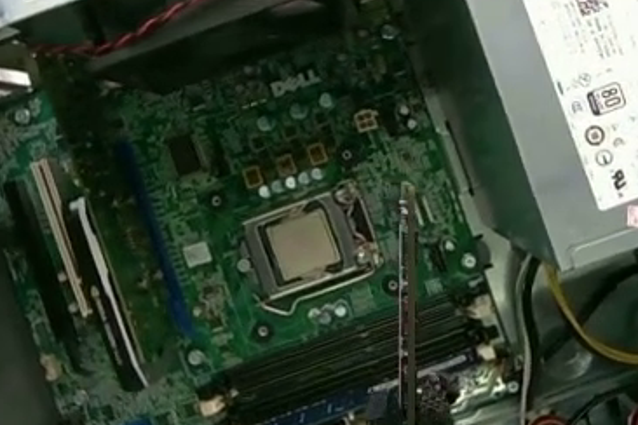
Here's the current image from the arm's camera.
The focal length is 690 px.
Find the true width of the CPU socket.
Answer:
66 millimeters.
